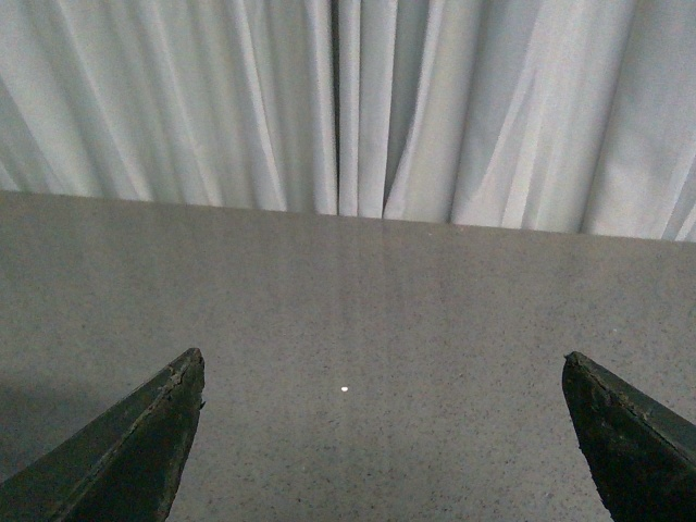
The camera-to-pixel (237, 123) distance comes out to 66.5 centimetres.
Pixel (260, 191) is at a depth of 71.2 centimetres.
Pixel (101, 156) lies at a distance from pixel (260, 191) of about 30.1 centimetres.
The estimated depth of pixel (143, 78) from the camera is 66.3 centimetres.
